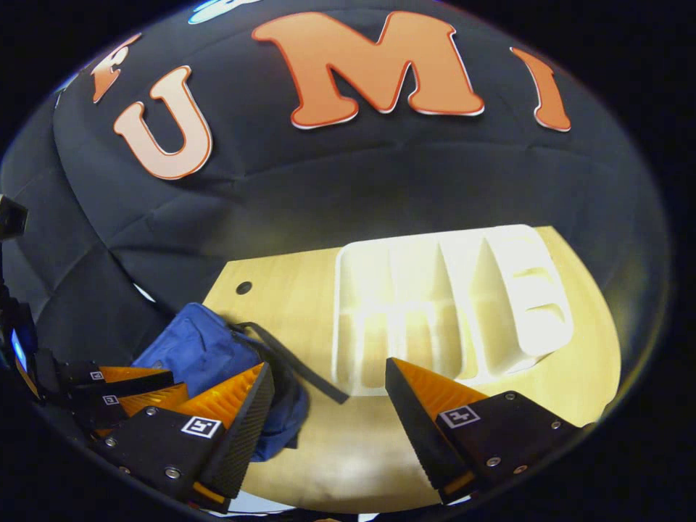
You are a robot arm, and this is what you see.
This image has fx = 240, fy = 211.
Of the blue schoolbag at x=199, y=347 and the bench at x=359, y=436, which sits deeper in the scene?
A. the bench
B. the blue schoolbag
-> B
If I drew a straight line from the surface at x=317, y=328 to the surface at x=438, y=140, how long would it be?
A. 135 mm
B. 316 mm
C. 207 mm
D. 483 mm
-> D
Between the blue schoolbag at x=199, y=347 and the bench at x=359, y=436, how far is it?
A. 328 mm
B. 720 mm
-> A
